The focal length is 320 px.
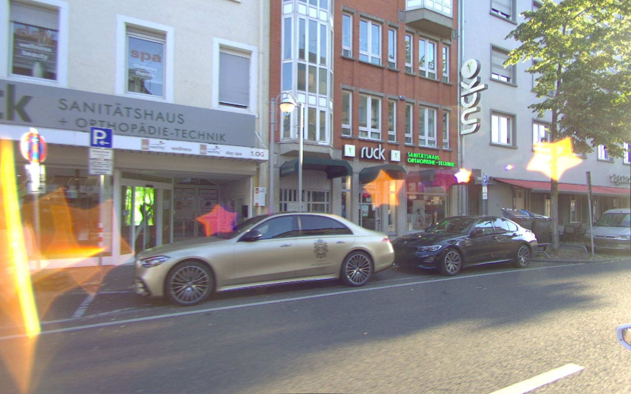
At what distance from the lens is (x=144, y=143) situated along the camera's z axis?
7.82 meters

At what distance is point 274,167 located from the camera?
10.6m

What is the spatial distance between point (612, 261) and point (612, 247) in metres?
5.36

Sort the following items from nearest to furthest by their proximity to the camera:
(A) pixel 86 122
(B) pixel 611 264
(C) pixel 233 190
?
(A) pixel 86 122
(B) pixel 611 264
(C) pixel 233 190

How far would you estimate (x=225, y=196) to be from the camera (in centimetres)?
1364

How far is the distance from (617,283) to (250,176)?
30.5 ft

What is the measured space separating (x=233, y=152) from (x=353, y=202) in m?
5.01

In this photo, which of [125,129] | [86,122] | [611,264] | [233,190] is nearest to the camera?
[86,122]

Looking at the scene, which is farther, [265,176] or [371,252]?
[265,176]

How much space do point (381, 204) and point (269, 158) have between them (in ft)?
18.4

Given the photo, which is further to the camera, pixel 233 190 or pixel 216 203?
pixel 216 203

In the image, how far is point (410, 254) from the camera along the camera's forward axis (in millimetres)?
7974

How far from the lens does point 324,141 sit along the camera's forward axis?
36.2ft

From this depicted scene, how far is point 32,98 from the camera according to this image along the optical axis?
6876mm

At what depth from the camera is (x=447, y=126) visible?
14.4 m

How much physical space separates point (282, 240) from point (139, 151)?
202 inches

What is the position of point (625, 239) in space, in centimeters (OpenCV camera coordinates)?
(1148, 143, 1208)

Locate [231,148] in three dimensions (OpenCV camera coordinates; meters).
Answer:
(-2.35, -1.32, 8.77)

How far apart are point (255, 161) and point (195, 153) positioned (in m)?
1.89

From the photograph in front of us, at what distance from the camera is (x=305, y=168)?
1122 centimetres

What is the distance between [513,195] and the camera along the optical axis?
16796 mm

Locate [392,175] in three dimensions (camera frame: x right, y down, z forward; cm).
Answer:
(271, -83, 1169)
